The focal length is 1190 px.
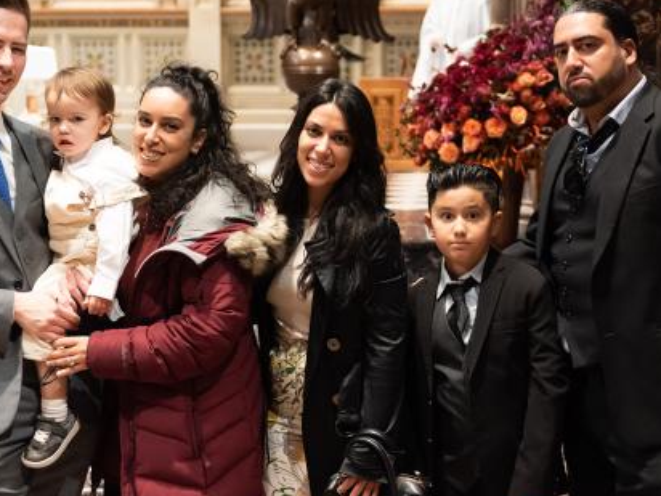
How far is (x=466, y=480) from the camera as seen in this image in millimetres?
2729

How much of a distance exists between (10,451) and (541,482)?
1165 millimetres

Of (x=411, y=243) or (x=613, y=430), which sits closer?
(x=613, y=430)

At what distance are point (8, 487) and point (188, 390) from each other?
0.44 metres

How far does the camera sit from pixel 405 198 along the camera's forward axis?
7.67 metres

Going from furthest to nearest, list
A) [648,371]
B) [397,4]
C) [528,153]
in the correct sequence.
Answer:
[397,4] > [528,153] > [648,371]

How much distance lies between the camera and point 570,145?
9.06 ft

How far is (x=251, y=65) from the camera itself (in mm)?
10927

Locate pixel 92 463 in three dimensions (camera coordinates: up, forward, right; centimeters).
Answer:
(-51, 285, -57)

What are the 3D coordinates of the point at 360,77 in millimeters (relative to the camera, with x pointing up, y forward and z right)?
(1462, 10262, 256)

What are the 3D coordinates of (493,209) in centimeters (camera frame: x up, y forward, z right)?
(9, 276, 38)

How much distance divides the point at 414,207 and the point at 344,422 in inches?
177

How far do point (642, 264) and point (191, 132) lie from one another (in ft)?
3.42

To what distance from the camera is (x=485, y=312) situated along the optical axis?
8.84 ft

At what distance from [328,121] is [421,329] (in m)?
0.54

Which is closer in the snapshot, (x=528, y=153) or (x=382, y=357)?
(x=382, y=357)

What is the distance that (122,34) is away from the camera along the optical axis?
35.8 ft

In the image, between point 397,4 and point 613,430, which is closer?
point 613,430

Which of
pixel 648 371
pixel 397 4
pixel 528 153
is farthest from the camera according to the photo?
pixel 397 4

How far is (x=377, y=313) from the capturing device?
2676 mm

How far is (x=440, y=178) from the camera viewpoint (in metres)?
2.77

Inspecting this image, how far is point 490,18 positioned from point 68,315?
213 inches

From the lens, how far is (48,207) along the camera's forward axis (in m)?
2.70
